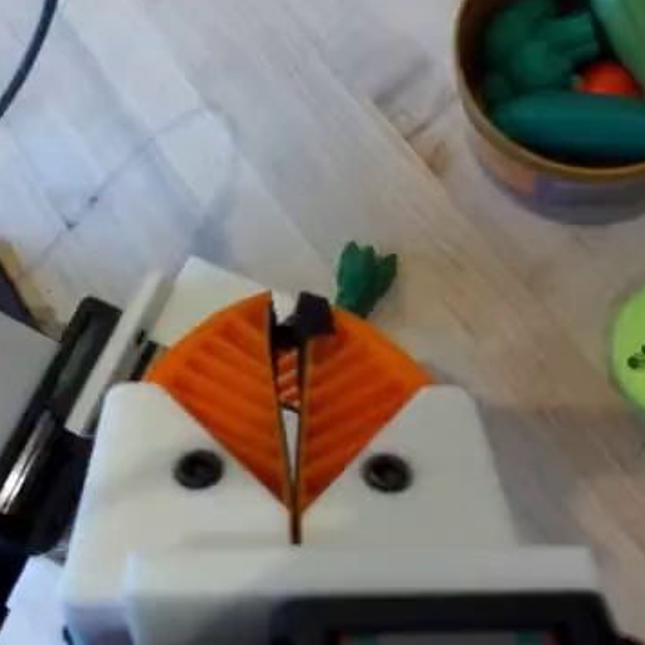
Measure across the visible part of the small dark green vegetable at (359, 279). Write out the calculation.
Physical span ≈ 3.5 cm
Opposite edges: (337, 271), (388, 289)
Apparent span = √((388 - 337)² + (289 - 271)²) = 54 px
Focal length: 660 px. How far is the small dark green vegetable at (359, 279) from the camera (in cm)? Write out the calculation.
Depth = focal length × physical span / apparent span = 660 × 3.5 / 54 = 42.8 cm
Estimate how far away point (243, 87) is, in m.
0.491
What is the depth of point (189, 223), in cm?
48.2
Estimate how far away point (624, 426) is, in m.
0.382
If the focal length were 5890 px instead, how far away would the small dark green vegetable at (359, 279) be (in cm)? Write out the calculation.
Depth = focal length × physical span / apparent span = 5890 × 3.5 / 54 = 381.8 cm
